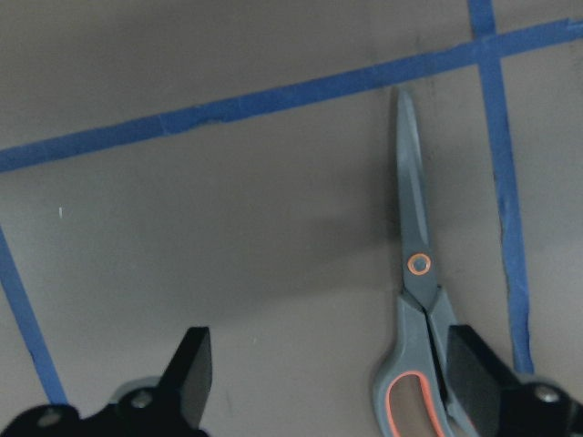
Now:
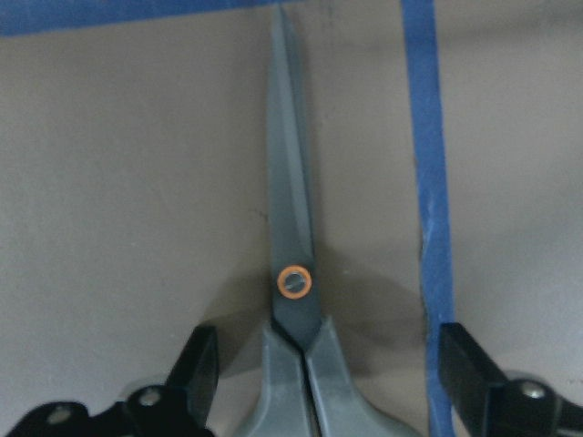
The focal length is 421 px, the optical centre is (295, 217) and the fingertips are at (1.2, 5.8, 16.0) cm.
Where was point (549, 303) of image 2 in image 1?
out of view
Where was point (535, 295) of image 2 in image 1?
out of view
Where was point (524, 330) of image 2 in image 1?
[578, 288]
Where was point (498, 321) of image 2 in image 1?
[559, 282]
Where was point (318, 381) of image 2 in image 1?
[437, 329]
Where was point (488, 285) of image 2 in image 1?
[550, 257]
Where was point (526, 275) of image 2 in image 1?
[578, 248]
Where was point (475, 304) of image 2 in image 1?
[543, 270]
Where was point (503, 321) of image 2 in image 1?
[562, 282]
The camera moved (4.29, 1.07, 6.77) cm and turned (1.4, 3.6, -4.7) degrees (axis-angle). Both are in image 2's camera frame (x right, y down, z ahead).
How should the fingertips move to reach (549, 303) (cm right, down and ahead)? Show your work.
In image 1: out of view, so can't triangulate
Depth ~ 14.3 cm
Right of the camera = (x - centre x) * depth / focal length = (549 - 295) * 14.3 / 421 = 8.6 cm
Down from the camera = (y - centre y) * depth / focal length = (303 - 217) * 14.3 / 421 = 2.9 cm
From the fingertips = (right, down, depth) - fingertips = (8.6, 2.9, 14.3) - (1.2, 5.8, 16.0) = (7.4, -2.9, -1.7) cm
Between the fingers? no
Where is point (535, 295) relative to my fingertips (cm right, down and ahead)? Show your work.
In image 1: out of view, so can't triangulate
Depth ~ 14.2 cm
Right of the camera = (x - centre x) * depth / focal length = (535 - 295) * 14.2 / 421 = 8.1 cm
Down from the camera = (y - centre y) * depth / focal length = (295 - 217) * 14.2 / 421 = 2.6 cm
From the fingertips = (right, down, depth) - fingertips = (8.1, 2.6, 14.2) - (1.2, 5.8, 16.0) = (6.9, -3.2, -1.8) cm
Between the fingers? no
